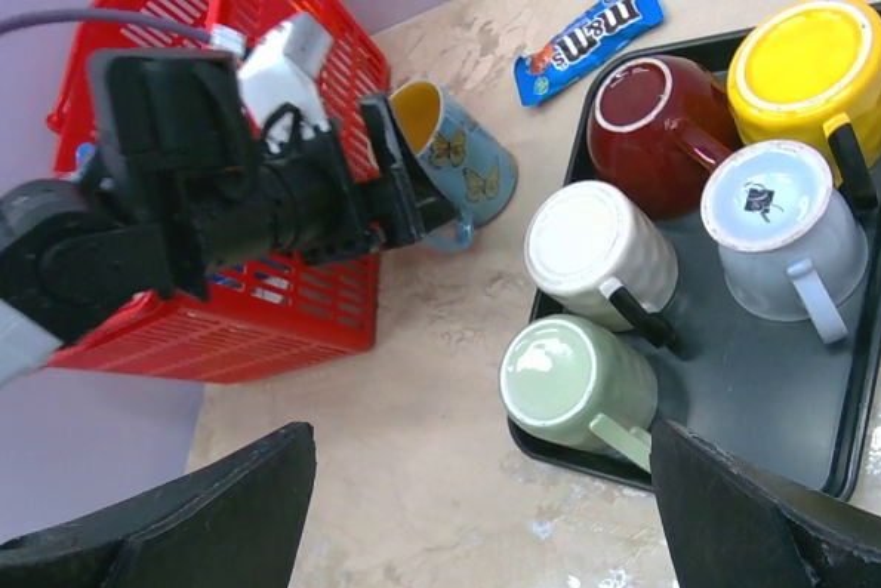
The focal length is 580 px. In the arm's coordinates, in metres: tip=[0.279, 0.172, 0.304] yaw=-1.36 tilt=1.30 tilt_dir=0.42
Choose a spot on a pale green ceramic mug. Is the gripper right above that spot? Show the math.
Pale green ceramic mug: at (578, 388)
Where the gripper would land: (750, 520)
Offset right in the picture ≈ -0.069 m
Offset up in the picture ≈ 0.075 m
Picture right, in the arm's axes = (cos(yaw), sin(yaw)) = (cos(-1.36), sin(-1.36)) = (0.209, -0.978)
Picture up, in the arm's axes = (-sin(yaw), cos(yaw)) = (0.978, 0.209)
Move = offset right * picture right + offset up * picture up = -0.069 * (0.209, -0.978) + 0.075 * (0.978, 0.209) = (0.059, 0.083) m
Goal = tip + move = (0.279, 0.172) + (0.059, 0.083) = (0.338, 0.255) m
Length of the move = sqrt(0.059^2 + 0.083^2) = 0.102 m
Lined up (within 0.02 m)? 0.102 >= 0.02, so no
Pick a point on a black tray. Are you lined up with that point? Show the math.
Black tray: at (801, 430)
Where the gripper would land: (750, 520)
Offset right in the picture ≈ 0.039 m
Offset up in the picture ≈ 0.052 m
Picture right, in the arm's axes = (cos(yaw), sin(yaw)) = (cos(-1.36), sin(-1.36)) = (0.209, -0.978)
Picture up, in the arm's axes = (-sin(yaw), cos(yaw)) = (0.978, 0.209)
Move = offset right * picture right + offset up * picture up = 0.039 * (0.209, -0.978) + 0.052 * (0.978, 0.209) = (0.059, -0.027) m
Goal = tip + move = (0.279, 0.172) + (0.059, -0.027) = (0.338, 0.145) m
Length of the move = sqrt(0.059^2 + (-0.027)^2) = 0.065 m
Lined up (within 0.02 m)? 0.065 >= 0.02, so no
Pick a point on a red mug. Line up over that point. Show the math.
Red mug: at (659, 132)
Where the gripper would land: (750, 520)
Offset right in the picture ≈ -0.001 m
Offset up in the picture ≈ 0.244 m
Picture right, in the arm's axes = (cos(yaw), sin(yaw)) = (cos(-1.36), sin(-1.36)) = (0.209, -0.978)
Picture up, in the arm's axes = (-sin(yaw), cos(yaw)) = (0.978, 0.209)
Move = offset right * picture right + offset up * picture up = -0.001 * (0.209, -0.978) + 0.244 * (0.978, 0.209) = (0.238, 0.052) m
Goal = tip + move = (0.279, 0.172) + (0.238, 0.052) = (0.517, 0.224) m
Length of the move = sqrt(0.238^2 + 0.052^2) = 0.244 m
Already lined up (within 0.02 m)? 0.244 >= 0.02, so no
